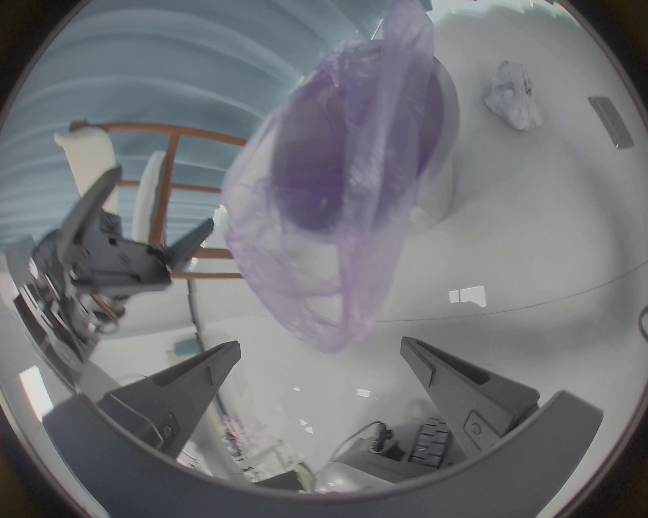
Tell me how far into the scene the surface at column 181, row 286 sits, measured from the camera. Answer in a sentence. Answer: The camera sees the surface at column 181, row 286 at a depth of 282 cm.
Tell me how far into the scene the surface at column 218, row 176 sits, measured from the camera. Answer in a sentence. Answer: The camera sees the surface at column 218, row 176 at a depth of 76 cm.
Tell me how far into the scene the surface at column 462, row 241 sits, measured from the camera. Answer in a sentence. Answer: The camera sees the surface at column 462, row 241 at a depth of 26 cm.
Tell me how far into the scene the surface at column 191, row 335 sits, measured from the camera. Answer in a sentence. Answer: The camera sees the surface at column 191, row 335 at a depth of 276 cm.
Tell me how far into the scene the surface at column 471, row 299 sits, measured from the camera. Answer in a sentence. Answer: The camera sees the surface at column 471, row 299 at a depth of 24 cm.
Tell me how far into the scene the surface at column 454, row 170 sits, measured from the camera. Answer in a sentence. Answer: The camera sees the surface at column 454, row 170 at a depth of 25 cm.
